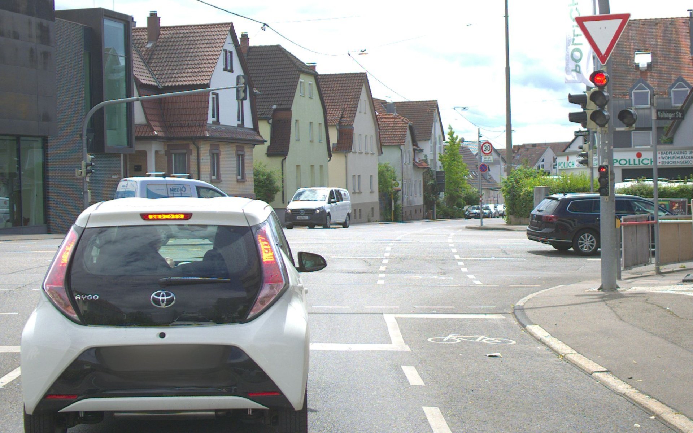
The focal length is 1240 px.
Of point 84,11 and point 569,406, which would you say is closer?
point 569,406

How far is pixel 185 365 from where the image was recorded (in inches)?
268

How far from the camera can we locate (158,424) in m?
6.97

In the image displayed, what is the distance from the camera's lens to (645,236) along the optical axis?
71.5 ft

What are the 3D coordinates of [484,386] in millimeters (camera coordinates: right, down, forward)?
(1122, 1384, 9882)

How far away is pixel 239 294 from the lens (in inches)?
270

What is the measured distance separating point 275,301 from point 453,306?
33.4 feet

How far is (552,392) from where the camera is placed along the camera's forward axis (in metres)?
9.64

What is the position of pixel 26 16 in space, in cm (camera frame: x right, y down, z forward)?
(-1199, -733, 4665)

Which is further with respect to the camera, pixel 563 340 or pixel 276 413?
pixel 563 340

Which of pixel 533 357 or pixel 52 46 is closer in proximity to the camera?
pixel 533 357

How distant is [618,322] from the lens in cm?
1388

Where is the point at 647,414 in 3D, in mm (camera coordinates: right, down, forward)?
(2178, 1444, 8871)

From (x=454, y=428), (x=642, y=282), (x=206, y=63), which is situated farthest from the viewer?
(x=206, y=63)

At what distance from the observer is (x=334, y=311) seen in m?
15.9

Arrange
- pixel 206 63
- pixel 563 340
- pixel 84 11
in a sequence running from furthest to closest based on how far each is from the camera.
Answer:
pixel 206 63 → pixel 84 11 → pixel 563 340

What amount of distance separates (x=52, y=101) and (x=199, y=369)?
43250 millimetres

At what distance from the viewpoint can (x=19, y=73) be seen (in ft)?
151

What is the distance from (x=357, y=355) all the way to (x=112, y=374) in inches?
213

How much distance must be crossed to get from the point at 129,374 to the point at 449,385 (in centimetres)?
372

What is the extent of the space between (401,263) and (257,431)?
63.8 feet

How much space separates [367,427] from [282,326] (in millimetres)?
1646

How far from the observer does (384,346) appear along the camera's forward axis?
489 inches
